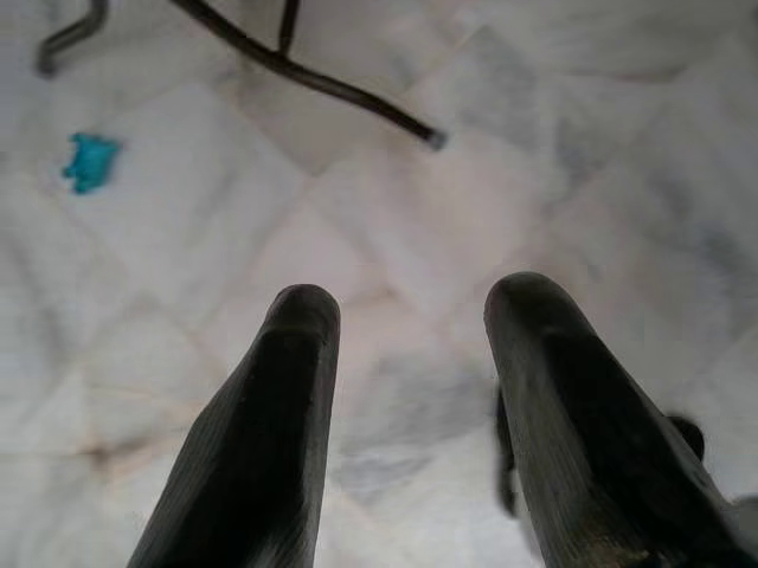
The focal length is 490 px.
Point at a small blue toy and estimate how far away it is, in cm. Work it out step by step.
Pixel: (90, 165)
Edge pixels: (71, 161), (110, 169)
Span in the image = sqrt((110 - 71)^2 + (169 - 161)^2) = 40 px
Real span: about 6.2 cm
Depth = focal length * real span / span in the image = 490 * 6.2 / 40 = 76.0 cm
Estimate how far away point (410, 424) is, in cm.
63.8
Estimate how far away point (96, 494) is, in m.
0.656
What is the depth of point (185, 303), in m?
0.678
